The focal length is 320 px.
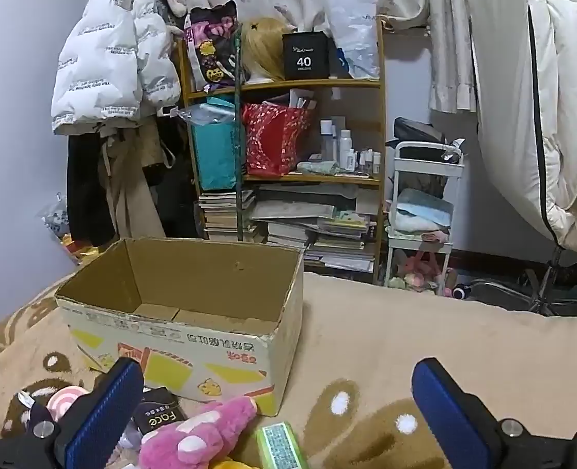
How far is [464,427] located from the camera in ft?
0.199

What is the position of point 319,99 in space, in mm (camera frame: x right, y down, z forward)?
(119, -512, 1132)

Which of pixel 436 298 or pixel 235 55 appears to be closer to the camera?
pixel 436 298

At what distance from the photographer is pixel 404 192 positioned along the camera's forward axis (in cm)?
98.0

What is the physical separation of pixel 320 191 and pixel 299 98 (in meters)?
0.337

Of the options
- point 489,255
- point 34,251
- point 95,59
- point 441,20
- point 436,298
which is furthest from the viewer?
point 489,255

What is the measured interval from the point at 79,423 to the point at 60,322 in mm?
453

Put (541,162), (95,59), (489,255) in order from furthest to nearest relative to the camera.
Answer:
(489,255) > (95,59) > (541,162)

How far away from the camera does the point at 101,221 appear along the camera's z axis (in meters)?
1.082

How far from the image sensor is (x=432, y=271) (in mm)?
1107

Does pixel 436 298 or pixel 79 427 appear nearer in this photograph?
pixel 79 427

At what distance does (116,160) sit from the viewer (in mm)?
1040

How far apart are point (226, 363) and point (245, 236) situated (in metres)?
0.931

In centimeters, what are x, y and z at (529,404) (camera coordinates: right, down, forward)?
(26.9, 17.5, 23.8)

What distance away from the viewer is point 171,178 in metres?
1.240

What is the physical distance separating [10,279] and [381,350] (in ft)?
4.445

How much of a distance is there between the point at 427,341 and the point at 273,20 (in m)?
1.091

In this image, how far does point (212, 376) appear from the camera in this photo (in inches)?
10.14

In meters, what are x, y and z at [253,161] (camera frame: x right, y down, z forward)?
(-0.119, -0.254, 1.081)

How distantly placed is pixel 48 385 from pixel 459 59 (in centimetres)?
124.9

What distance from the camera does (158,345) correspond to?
0.830 ft

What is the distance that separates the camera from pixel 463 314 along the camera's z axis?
1.298 ft

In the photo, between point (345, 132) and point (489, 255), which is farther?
point (489, 255)
